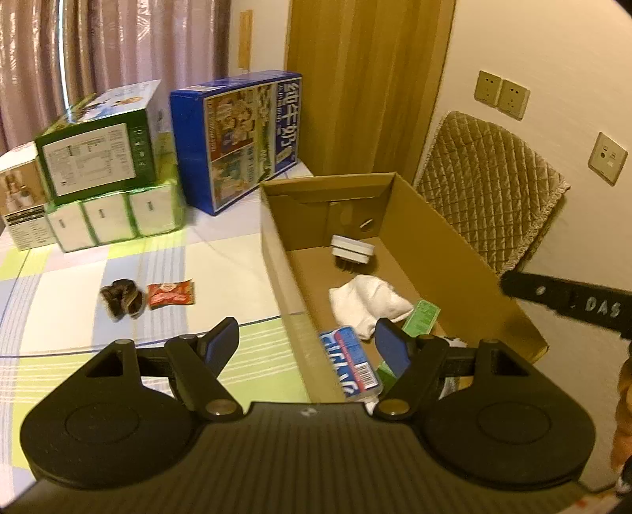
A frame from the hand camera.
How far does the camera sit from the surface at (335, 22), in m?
0.533 m

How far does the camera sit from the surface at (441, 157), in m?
0.768 m

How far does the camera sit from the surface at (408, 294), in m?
0.427 m

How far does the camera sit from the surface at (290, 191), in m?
0.395 m

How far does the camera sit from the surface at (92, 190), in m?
0.376 m

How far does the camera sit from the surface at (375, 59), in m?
0.637 m

